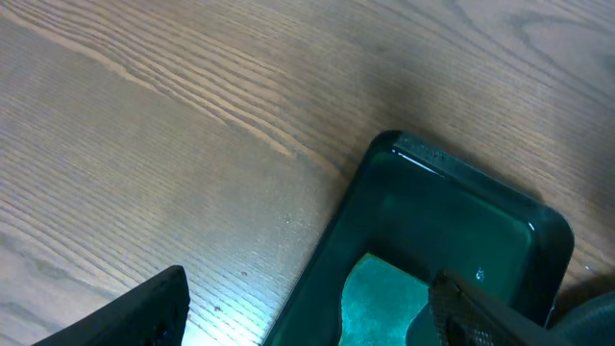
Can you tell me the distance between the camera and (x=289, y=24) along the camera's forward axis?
0.34 metres

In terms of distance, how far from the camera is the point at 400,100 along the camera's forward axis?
326 mm

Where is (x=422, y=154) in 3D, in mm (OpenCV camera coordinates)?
(104, -18, 289)

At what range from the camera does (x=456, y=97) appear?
1.074 feet

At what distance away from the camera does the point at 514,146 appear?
316mm

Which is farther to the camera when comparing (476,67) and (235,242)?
(476,67)

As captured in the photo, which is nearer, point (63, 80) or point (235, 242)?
point (235, 242)

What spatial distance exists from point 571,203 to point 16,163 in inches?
21.73

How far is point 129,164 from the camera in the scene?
0.31m

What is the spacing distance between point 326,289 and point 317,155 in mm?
128

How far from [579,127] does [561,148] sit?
3.3 cm

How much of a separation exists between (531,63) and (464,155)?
5.28 inches

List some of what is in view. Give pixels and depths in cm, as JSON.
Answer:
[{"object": "dark green rectangular tray", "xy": [452, 221], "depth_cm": 29.7}, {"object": "green sponge", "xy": [384, 303], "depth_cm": 25.5}]

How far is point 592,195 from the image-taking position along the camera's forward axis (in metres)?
0.31

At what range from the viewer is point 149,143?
0.31m

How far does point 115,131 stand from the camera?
1.039 ft

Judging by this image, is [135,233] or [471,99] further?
[471,99]

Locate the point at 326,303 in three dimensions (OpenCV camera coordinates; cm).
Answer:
(1.5, 11.7, 28.0)
